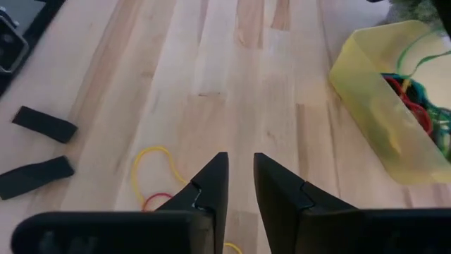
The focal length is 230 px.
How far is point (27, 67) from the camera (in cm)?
25.3
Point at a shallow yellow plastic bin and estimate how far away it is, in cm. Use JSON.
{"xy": [416, 163], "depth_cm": 22.7}
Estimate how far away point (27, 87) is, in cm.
24.3
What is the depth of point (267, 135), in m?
0.262
